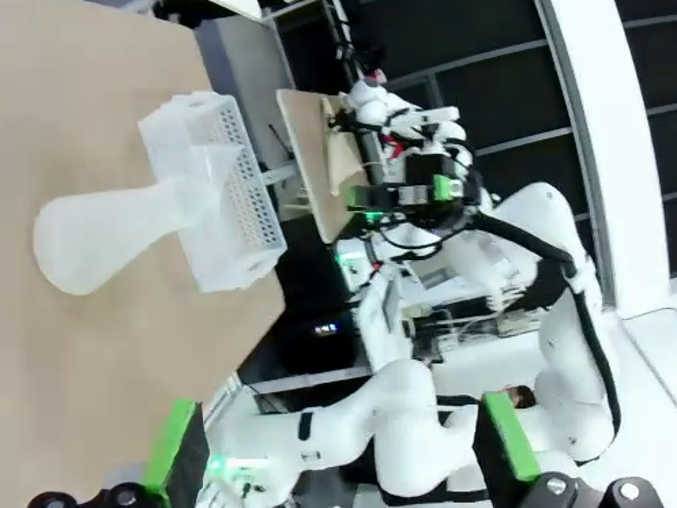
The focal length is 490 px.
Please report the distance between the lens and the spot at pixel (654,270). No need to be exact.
The spot at pixel (654,270) sits about 14 ft away.

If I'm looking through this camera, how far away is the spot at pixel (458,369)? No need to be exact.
About 14 ft from the camera.

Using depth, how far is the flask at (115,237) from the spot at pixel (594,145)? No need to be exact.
Around 15 ft, point to point.

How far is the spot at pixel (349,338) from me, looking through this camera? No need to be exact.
Around 9 ft.

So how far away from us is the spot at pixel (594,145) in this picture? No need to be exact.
Its depth is about 13 ft.

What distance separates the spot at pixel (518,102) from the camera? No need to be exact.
Somewhere near 14 ft.

